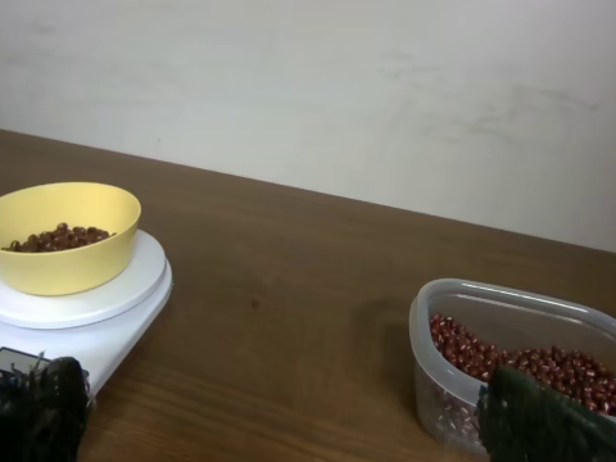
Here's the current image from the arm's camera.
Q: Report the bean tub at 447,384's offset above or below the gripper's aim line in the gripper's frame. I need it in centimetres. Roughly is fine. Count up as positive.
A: -11
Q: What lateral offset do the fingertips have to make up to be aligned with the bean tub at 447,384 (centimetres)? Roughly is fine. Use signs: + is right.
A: 9
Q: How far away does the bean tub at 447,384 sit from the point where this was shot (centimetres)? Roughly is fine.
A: 24
